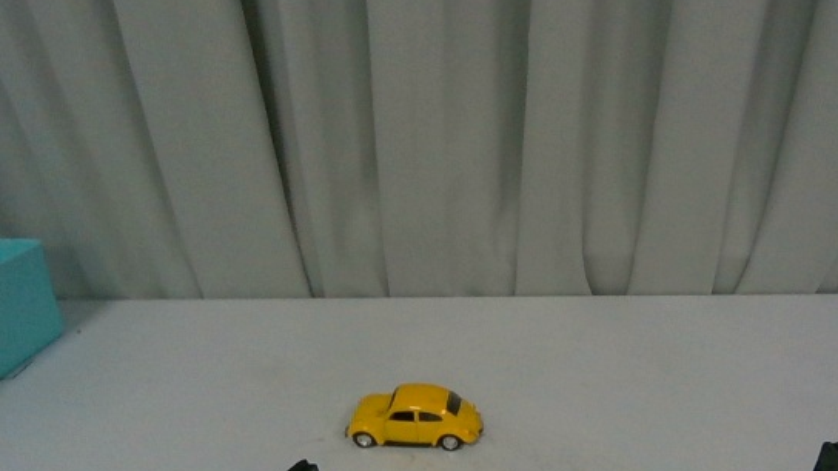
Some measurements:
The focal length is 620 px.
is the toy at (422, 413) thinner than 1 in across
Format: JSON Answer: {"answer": false}
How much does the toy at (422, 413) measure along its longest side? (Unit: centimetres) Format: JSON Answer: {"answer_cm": 10.1}
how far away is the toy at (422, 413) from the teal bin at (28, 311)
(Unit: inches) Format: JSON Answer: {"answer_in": 16.7}
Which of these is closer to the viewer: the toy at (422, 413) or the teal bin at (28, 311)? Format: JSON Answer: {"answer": "toy"}
